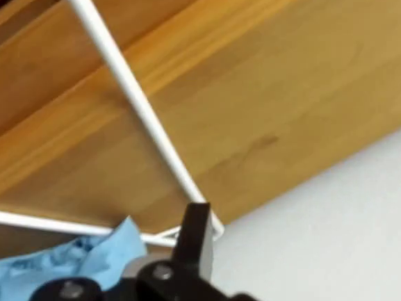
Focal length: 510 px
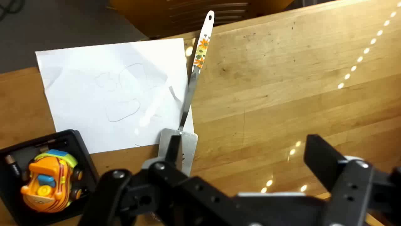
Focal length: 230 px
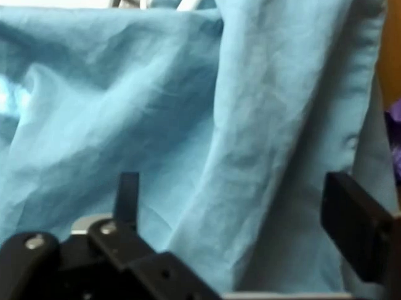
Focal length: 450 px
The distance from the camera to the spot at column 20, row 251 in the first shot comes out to 393 millimetres.
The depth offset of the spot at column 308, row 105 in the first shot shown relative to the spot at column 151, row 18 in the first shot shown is 55 millimetres.
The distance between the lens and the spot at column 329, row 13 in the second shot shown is 498 millimetres.
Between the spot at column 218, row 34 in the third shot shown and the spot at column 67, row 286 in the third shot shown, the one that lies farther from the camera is the spot at column 218, row 34 in the third shot shown.
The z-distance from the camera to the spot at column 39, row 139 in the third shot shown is 191 millimetres.
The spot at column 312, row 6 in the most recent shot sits 180 millimetres from the camera.
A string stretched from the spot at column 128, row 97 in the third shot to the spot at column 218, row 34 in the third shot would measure 46 millimetres.
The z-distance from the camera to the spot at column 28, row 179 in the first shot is 328 millimetres.
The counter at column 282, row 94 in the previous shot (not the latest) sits 526 millimetres from the camera.
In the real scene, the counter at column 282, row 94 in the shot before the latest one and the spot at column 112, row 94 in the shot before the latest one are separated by 372 millimetres, point to point.
